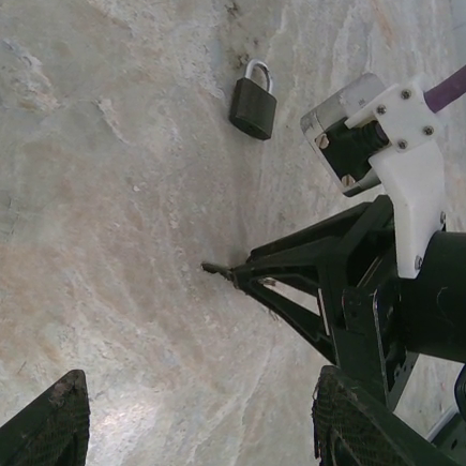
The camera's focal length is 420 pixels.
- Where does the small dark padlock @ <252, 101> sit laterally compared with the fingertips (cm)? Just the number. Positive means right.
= 3.3
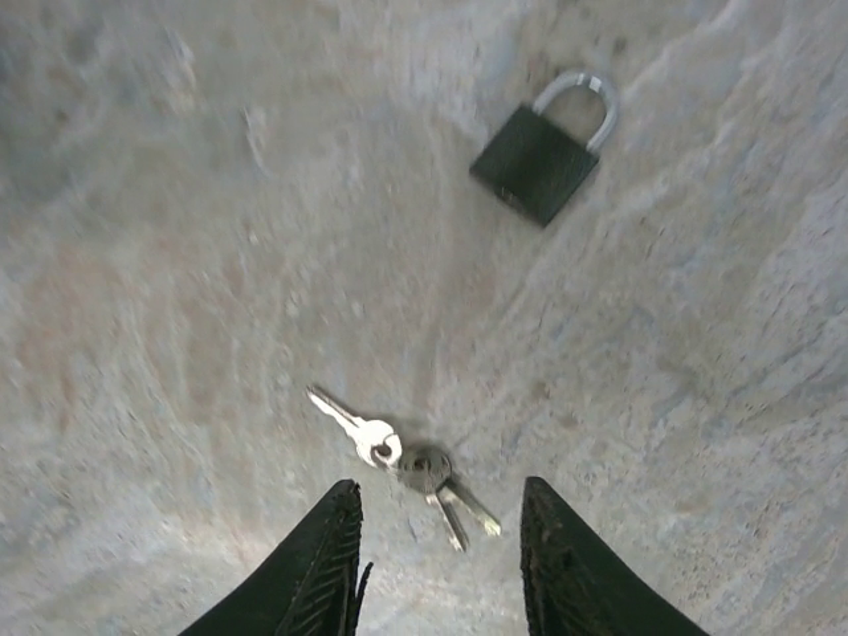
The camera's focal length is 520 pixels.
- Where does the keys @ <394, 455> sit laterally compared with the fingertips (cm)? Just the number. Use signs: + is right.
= -1.5
